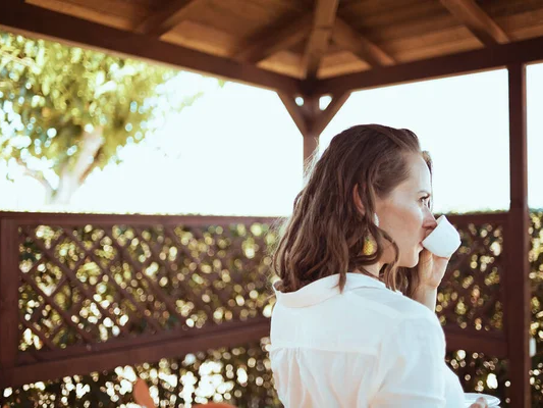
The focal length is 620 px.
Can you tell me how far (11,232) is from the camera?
3203 millimetres

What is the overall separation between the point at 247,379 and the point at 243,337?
51 centimetres

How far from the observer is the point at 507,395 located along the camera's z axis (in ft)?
13.8

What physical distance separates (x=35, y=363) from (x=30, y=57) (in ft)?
22.2

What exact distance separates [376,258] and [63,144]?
9.80m

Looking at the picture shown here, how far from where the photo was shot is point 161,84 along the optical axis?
33.4 feet

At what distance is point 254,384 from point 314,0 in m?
2.81

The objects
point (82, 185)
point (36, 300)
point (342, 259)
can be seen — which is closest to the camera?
point (342, 259)

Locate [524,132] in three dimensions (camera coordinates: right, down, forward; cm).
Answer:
(149, -42, 365)

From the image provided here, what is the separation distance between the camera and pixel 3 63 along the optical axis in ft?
29.5

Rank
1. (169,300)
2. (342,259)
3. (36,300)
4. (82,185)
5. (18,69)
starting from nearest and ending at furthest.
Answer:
(342,259) < (36,300) < (169,300) < (18,69) < (82,185)

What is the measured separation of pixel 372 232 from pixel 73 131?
31.9ft

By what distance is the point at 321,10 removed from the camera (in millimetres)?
3638

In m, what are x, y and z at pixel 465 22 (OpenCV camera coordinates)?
(1.10, -1.02, 3.51)

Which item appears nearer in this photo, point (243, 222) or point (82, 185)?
point (243, 222)

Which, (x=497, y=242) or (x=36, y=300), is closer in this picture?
(x=36, y=300)

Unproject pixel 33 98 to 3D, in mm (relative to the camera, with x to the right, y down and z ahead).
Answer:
(-3499, -1548, 9232)

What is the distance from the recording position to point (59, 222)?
3.46 m

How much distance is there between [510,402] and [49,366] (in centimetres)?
268

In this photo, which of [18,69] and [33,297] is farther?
[18,69]

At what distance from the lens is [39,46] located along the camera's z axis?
8.48 meters

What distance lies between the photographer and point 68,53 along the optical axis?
8.59 metres

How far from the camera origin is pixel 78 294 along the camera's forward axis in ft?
12.1
